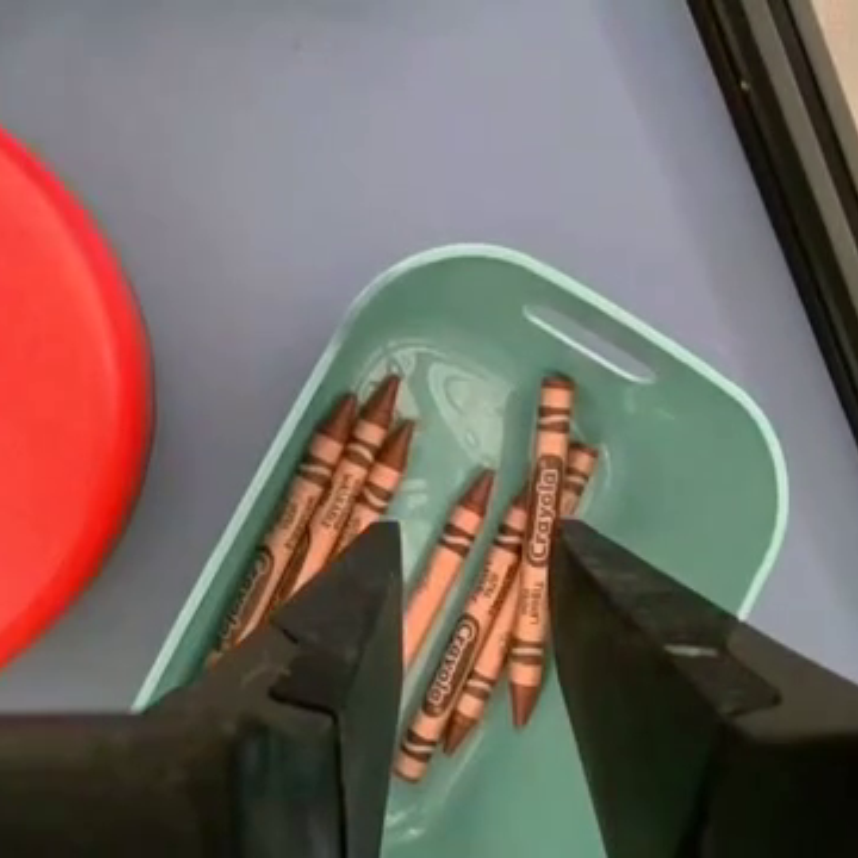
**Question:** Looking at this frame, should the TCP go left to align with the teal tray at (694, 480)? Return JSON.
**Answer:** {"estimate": false}

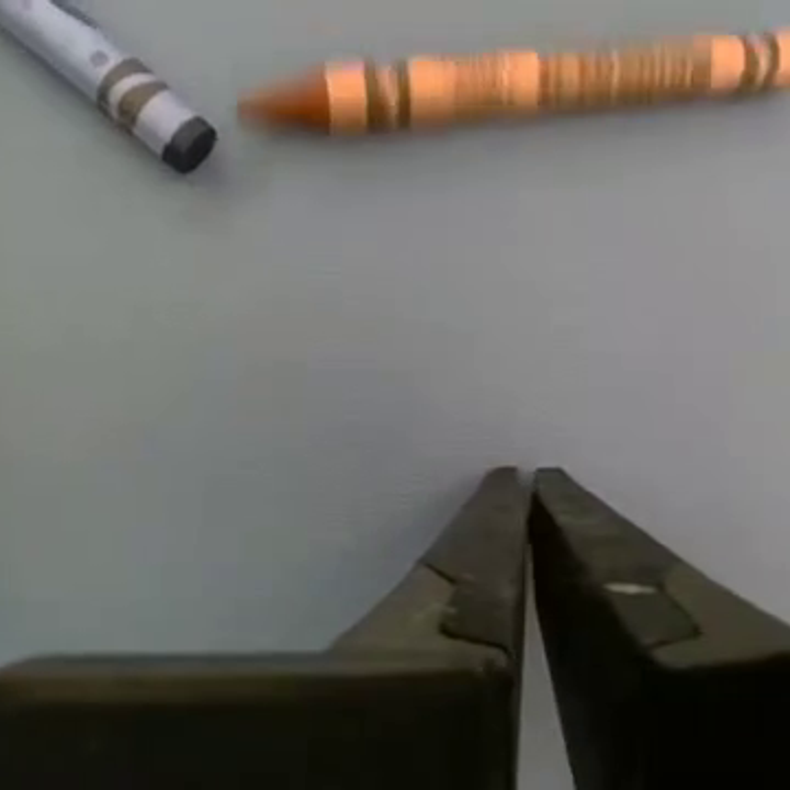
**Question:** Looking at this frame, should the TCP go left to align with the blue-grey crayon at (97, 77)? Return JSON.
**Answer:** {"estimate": true}

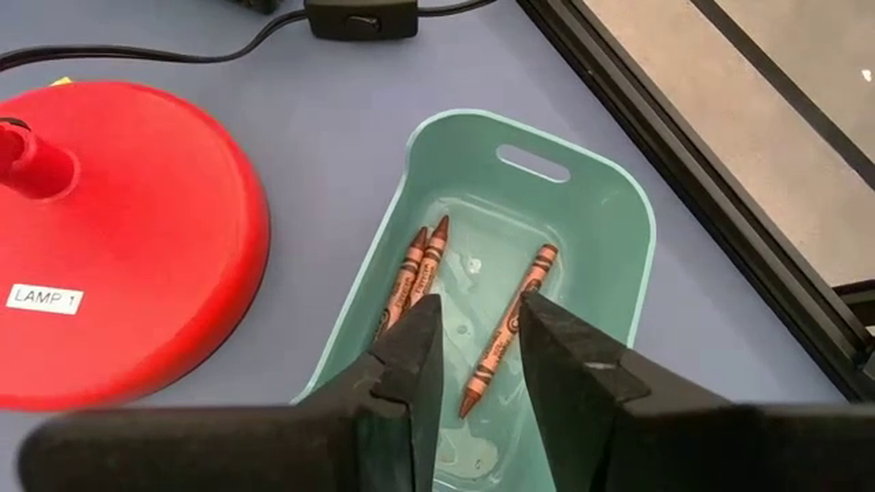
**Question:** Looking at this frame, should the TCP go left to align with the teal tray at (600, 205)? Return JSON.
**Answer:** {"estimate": false}

